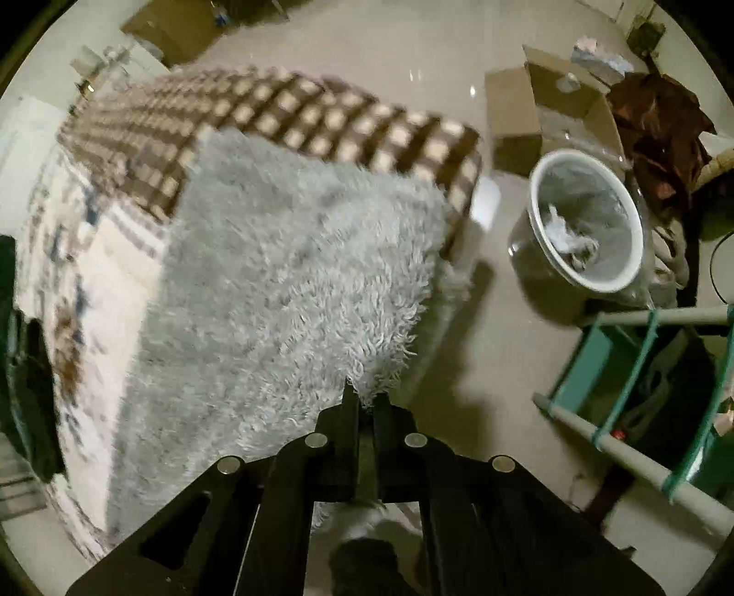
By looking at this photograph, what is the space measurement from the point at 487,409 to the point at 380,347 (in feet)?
2.012

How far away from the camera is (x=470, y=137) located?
19.6 centimetres

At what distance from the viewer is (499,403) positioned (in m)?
0.604

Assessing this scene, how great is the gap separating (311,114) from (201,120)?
141mm

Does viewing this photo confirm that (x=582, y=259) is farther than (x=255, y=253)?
Yes

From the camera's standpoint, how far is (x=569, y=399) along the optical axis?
521 mm

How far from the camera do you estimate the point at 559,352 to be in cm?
59.6

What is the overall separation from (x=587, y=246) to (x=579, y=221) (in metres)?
0.077

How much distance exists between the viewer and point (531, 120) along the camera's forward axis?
468mm

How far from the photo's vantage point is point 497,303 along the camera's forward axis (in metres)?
0.636

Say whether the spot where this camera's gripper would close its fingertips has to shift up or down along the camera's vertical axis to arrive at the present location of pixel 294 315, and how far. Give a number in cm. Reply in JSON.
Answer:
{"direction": "up", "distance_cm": 3.3}

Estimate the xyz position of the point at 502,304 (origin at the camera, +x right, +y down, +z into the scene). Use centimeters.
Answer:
(33.6, -0.9, 63.4)

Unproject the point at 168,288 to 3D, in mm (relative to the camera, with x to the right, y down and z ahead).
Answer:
(-131, -13, 156)

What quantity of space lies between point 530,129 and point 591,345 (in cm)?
53.9

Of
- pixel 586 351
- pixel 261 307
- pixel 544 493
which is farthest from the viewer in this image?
pixel 586 351

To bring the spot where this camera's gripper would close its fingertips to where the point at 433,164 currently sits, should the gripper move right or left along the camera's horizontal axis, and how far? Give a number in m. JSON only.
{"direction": "right", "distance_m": 0.053}

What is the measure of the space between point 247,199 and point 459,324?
574 millimetres

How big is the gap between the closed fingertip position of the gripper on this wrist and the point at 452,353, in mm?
551

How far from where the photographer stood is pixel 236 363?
144mm

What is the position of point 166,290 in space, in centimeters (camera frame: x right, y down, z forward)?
(-13.2, -1.2, 15.6)

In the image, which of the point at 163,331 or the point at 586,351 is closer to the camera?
the point at 163,331

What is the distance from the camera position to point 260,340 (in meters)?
0.142

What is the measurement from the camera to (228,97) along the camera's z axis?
0.224 meters

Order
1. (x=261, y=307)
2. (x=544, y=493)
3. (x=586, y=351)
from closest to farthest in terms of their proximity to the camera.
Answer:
(x=544, y=493) < (x=261, y=307) < (x=586, y=351)

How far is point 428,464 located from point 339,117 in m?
0.259

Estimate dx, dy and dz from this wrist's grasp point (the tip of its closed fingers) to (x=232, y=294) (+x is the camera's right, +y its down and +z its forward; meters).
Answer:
(-0.077, -0.044, 0.023)

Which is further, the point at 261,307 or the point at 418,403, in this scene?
the point at 418,403
